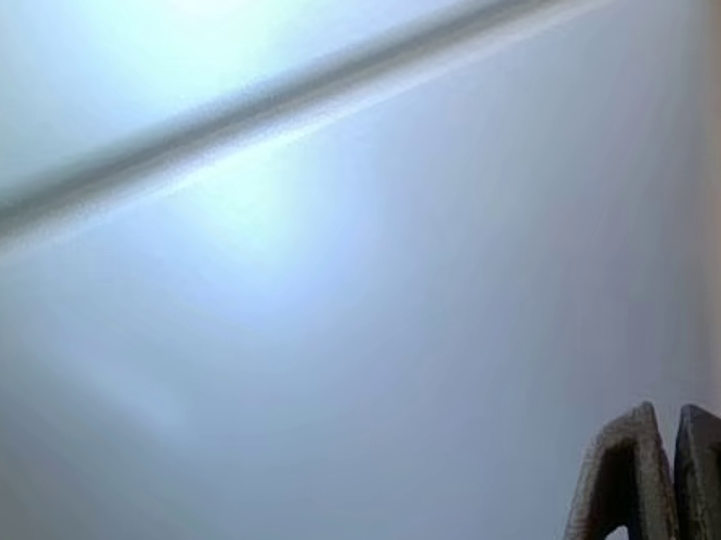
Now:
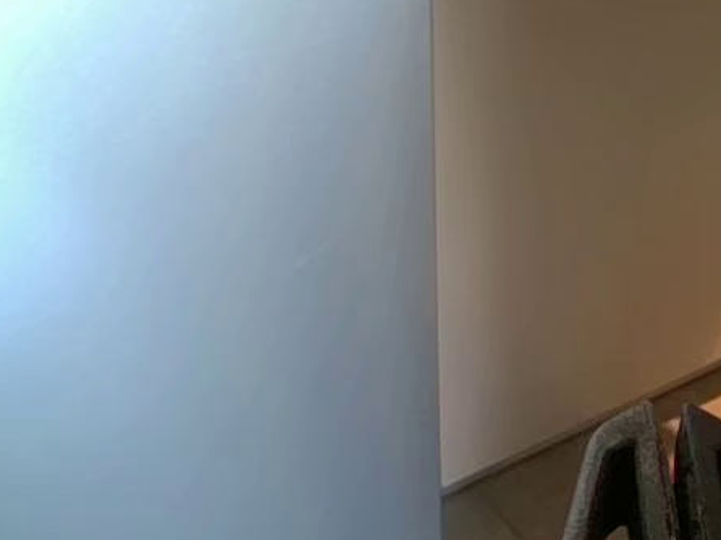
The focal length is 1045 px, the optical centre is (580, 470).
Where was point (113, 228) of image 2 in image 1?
[403, 371]
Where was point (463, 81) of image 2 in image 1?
out of view
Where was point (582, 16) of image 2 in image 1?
out of view
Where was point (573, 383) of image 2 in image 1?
out of view
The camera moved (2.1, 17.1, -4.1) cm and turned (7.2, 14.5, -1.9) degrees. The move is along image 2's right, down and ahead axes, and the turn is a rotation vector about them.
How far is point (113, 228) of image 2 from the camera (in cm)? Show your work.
In image 1: (403, 371)
Lens distortion: small
Corrected for the turn = (403, 371) rotated by (-7.2, -14.5, 1.9) degrees = (115, 490)
Disparity in y = 490 - 228 = 262 px
Pixels from centre = 490 - 470 = 20 px
Depth = (focal length × move down - pixels from centre × move ahead) / disparity = (1045 × 17.1 - 20 × (-4.1)) / 262 = (17869.5 - (-82)) / 262 = 17951.5 / 262 = 68.5 cm
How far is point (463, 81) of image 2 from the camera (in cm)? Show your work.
In image 1: out of view, so can't triangulate
Estimated depth ≈ 87.5 cm
